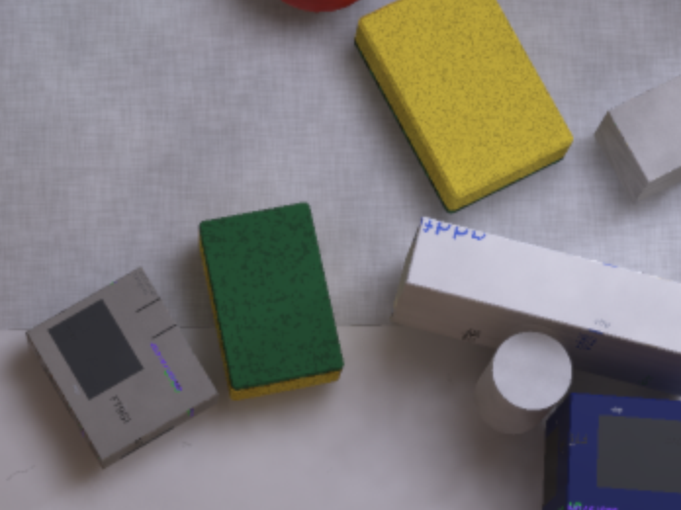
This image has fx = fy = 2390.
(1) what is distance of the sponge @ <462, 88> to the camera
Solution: Around 1.27m.
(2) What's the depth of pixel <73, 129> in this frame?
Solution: Approximately 1.29m.
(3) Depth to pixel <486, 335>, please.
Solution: The depth is 1.25m.
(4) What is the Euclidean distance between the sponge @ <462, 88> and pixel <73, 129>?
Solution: It comes to 0.21m.
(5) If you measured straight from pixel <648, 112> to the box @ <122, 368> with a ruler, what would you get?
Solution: Roughly 0.31m.
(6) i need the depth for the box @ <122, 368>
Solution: 1.23m, roughly.
